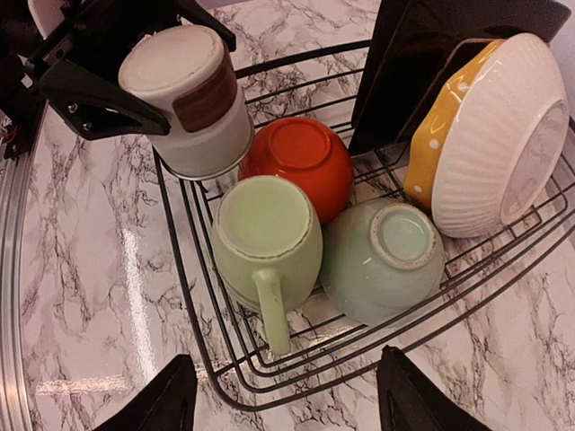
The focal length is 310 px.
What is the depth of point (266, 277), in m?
0.17
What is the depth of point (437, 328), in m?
0.26
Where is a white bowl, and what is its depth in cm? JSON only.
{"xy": [508, 132], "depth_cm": 16.8}
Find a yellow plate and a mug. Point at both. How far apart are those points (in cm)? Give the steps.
Yellow plate: pixel (428, 139), depth ≈ 19.5 cm
Mug: pixel (266, 231), depth ≈ 17.5 cm
Difference across the image ≈ 12.7 cm
Depth difference = 19.5 − 17.5 = 2.0 cm
Distance = √(difference across the image² + depth difference²) = √(12.7² + 2.0²) = 12.9 cm
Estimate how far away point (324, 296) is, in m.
0.28
